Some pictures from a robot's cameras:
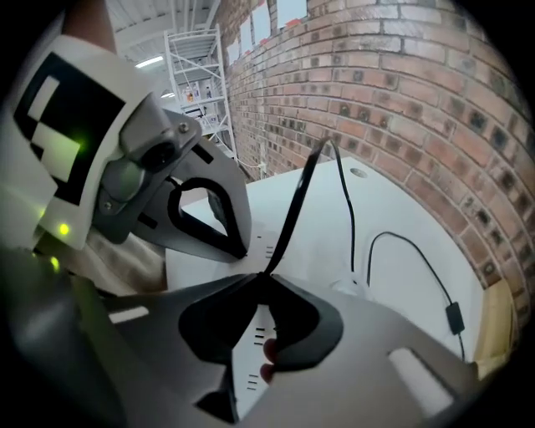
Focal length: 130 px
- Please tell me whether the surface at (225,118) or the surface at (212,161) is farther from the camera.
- The surface at (225,118).
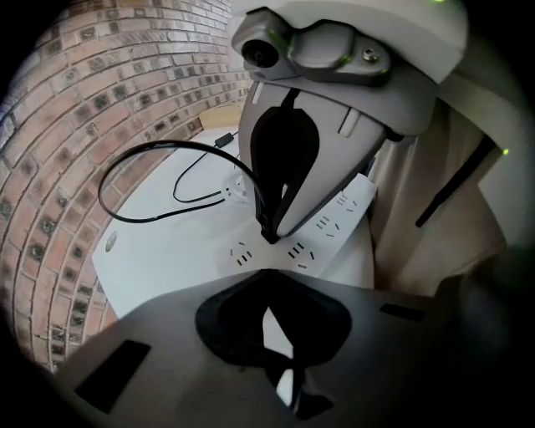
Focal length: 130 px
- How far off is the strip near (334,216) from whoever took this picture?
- Roughly 14.4 centimetres.
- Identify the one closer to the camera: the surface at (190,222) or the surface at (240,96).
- The surface at (190,222).
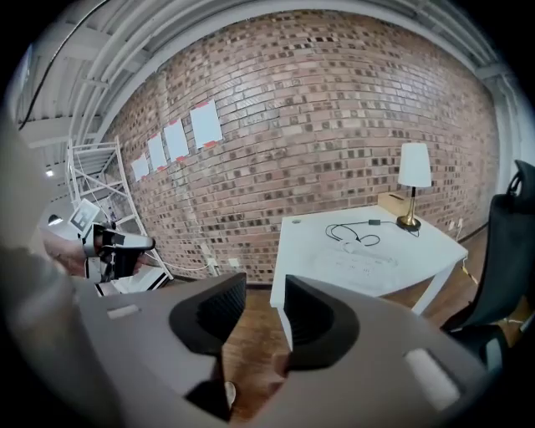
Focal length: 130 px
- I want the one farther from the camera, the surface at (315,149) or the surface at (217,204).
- The surface at (217,204).
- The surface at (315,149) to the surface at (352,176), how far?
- Roughly 28.6 centimetres.
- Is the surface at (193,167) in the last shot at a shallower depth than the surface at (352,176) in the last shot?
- No.
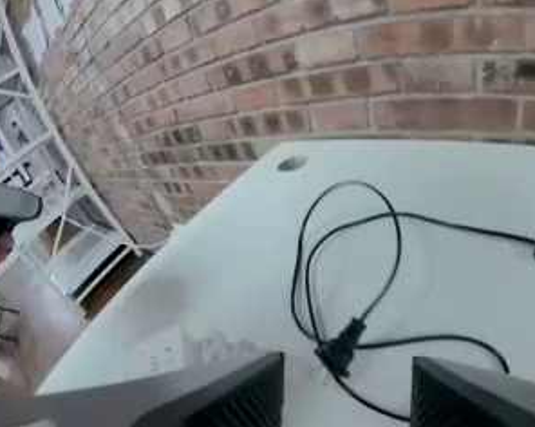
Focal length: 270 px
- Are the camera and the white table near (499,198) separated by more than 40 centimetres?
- No.
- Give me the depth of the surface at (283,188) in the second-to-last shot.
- Roughly 78.3 centimetres.
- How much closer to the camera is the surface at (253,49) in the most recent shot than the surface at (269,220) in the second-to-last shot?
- 39.0 centimetres.
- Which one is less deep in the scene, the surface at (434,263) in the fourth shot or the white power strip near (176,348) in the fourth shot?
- The surface at (434,263) in the fourth shot.
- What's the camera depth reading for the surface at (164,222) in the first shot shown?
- Roughly 7.7 centimetres.
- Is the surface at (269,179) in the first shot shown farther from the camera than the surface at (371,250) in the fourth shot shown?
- Yes.
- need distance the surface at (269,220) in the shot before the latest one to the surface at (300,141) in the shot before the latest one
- Roughly 55.4 centimetres.
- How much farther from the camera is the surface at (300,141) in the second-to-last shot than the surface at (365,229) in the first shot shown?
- 47.1 centimetres.
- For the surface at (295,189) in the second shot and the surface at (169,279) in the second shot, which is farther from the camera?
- The surface at (169,279) in the second shot.
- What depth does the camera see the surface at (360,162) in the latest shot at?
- Roughly 40.4 centimetres.
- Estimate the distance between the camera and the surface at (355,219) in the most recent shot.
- Roughly 30.1 centimetres.
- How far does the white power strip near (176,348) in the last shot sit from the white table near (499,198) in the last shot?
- Roughly 37.2 centimetres.
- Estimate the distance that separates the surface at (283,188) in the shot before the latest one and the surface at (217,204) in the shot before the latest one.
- Roughly 49.6 centimetres.
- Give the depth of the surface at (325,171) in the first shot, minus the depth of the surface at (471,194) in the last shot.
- 7.2 centimetres.
